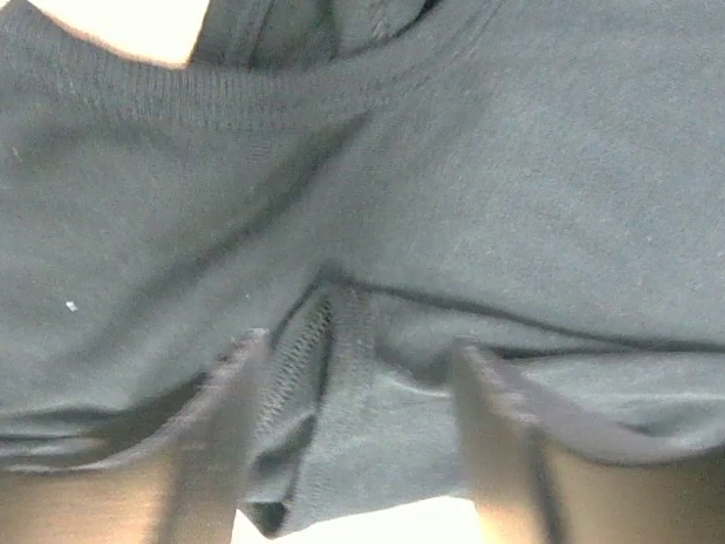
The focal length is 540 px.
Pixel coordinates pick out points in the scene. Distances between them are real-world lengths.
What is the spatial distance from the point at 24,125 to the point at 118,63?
0.100ft

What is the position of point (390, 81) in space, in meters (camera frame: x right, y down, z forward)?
(0.008, -0.054, 0.153)

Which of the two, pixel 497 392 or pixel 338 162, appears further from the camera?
pixel 338 162

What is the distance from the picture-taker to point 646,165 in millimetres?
186

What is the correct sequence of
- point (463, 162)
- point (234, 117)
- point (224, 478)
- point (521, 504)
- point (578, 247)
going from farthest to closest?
point (578, 247) > point (463, 162) > point (234, 117) > point (224, 478) > point (521, 504)

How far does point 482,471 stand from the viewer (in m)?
0.115

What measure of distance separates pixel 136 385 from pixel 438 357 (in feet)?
0.337

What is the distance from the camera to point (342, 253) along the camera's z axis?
16.7 cm

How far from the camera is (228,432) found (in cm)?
11.2

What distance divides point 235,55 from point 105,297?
0.263 feet

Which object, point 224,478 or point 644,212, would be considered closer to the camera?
point 224,478

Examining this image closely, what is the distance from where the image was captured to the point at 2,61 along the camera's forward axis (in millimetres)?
134

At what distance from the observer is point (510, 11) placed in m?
0.153

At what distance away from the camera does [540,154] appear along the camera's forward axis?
17.5 cm

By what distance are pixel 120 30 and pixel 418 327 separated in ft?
0.404

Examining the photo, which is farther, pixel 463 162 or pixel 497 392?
pixel 463 162

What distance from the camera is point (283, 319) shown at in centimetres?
17.3

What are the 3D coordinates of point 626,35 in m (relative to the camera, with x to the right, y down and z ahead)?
(0.081, -0.073, 0.163)

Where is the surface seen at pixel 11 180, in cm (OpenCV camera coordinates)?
(-9.5, -2.5, 14.6)

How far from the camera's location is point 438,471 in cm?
21.7

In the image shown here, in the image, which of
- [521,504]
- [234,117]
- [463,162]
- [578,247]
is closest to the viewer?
[521,504]

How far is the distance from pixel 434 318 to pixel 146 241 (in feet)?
0.314

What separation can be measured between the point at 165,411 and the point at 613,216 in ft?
0.545
